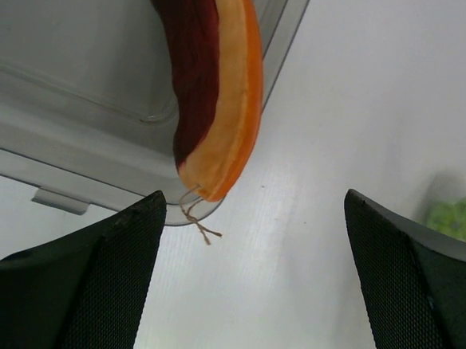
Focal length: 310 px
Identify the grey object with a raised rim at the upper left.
It is a shallow tray or container.
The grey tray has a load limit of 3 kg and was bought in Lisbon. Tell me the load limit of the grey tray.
3 kg
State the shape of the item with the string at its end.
It is long and curved with a rounded end.
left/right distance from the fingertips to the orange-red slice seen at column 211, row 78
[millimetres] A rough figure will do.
Left: 29 millimetres
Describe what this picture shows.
A curved orange and dark red item with a bit of string at its end lies in a grey tray on a pale surface, with a blurry green object at the right edge and two dark gripper fingers at the bottom.
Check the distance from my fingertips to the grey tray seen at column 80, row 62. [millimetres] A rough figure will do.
235 millimetres
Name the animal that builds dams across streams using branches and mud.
The beaver builds dams from branches and mud.
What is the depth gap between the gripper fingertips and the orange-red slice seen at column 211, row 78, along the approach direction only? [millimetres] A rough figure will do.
105 millimetres
